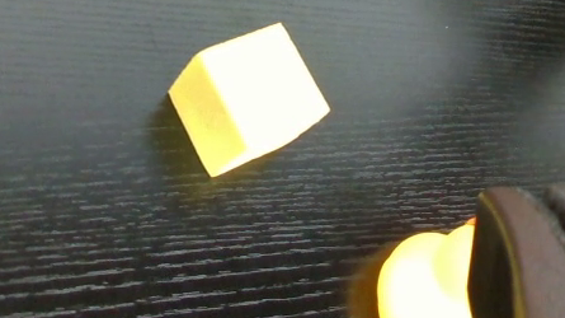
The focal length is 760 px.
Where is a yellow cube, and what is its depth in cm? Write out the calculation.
Location: (245, 97)
Edge pixels: (185, 127), (304, 67)
Size in the image = √((304 - 185)² + (127 - 67)²) = 133 px
True size ≈ 4.8 cm
Distance from the camera = focal length × true size / size in the image = 760 × 4.8 / 133 = 27.4 cm
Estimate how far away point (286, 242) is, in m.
0.276
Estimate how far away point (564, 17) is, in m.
0.382
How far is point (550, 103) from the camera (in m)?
0.353
